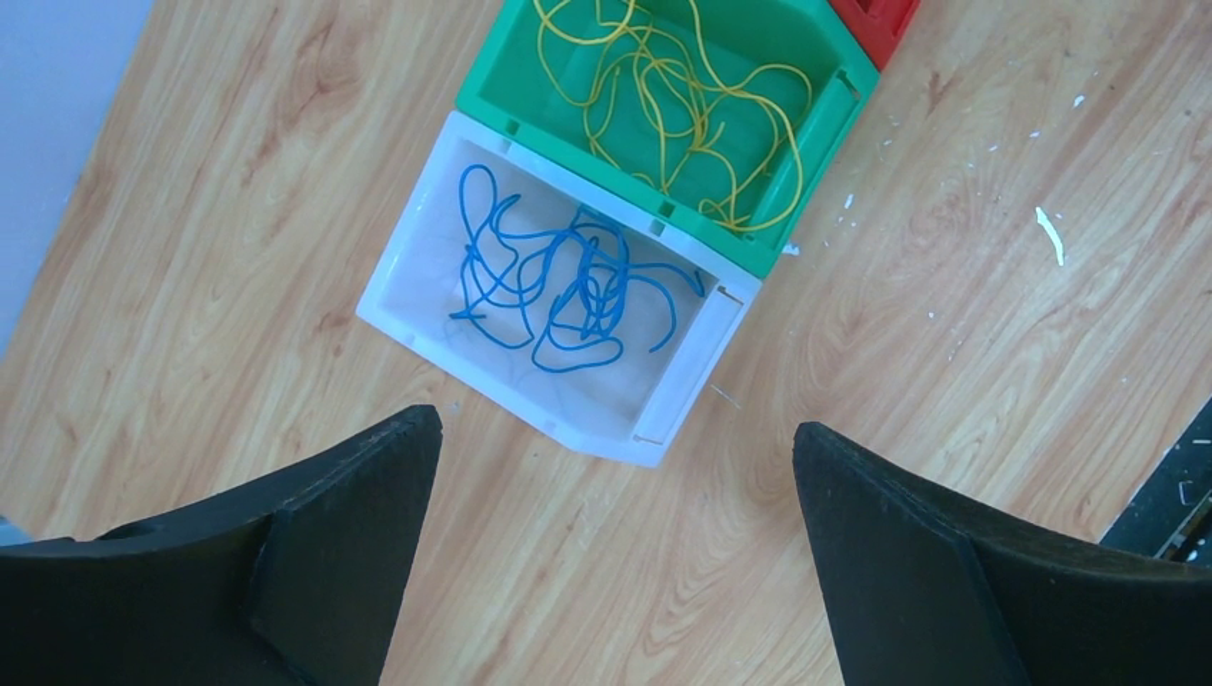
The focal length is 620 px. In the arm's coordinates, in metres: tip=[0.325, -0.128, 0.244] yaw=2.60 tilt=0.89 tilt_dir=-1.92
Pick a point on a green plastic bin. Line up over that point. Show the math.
Green plastic bin: at (759, 32)
Where the gripper would land: (700, 381)
Error right in the image ≈ 0.029 m
Error up in the image ≈ 0.182 m
Image right, in the arm's axes = (cos(yaw), sin(yaw)) = (cos(2.60), sin(2.60)) = (-0.857, 0.516)
Image up, in the arm's axes = (-sin(yaw), cos(yaw)) = (-0.516, -0.857)
Move = error right × image right + error up × image up = 0.029 × (-0.857, 0.516) + 0.182 × (-0.516, -0.857) = (-0.119, -0.141) m
New position = tip + move = (0.325, -0.128) + (-0.119, -0.141) = (0.206, -0.269) m
Distance to move = √((-0.119)² + (-0.141)²) = 0.185 m
Lined up before the move (within 0.02 m)? 0.185 ≥ 0.02, so no
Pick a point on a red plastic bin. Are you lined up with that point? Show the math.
Red plastic bin: at (876, 32)
Where the gripper would land: (700, 381)
Error right in the image ≈ 0.086 m
Error up in the image ≈ 0.175 m
Image right, in the arm's axes = (cos(yaw), sin(yaw)) = (cos(2.60), sin(2.60)) = (-0.857, 0.516)
Image up, in the arm's axes = (-sin(yaw), cos(yaw)) = (-0.516, -0.857)
Move = error right × image right + error up × image up = 0.086 × (-0.857, 0.516) + 0.175 × (-0.516, -0.857) = (-0.164, -0.106) m
New position = tip + move = (0.325, -0.128) + (-0.164, -0.106) = (0.161, -0.234) m
Distance to move = √((-0.164)² + (-0.106)²) = 0.195 m
Lined up (within 0.02 m)? 0.195 ≥ 0.02, so no
